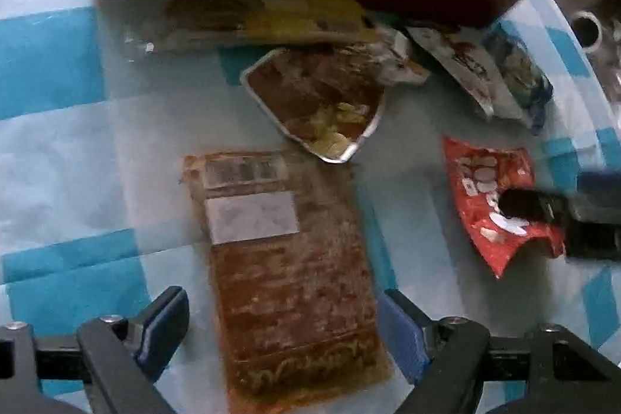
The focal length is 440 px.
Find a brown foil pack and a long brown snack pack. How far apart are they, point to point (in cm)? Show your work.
Brown foil pack: at (322, 104), depth ≈ 19.8 cm
Long brown snack pack: at (286, 262), depth ≈ 17.1 cm
Offset in the image plane ≈ 7.0 cm
Depth offset = 19.8 − 17.1 = 2.7 cm
Total distance = √(offset in the image plane² + depth offset²) = √(7.0² + 2.7²) = 7.5 cm
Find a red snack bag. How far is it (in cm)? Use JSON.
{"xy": [493, 198], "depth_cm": 21.8}
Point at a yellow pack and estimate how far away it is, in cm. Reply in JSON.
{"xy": [275, 18], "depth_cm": 20.0}
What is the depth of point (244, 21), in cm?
19.5
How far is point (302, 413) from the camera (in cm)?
16.4
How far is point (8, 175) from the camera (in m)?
0.149
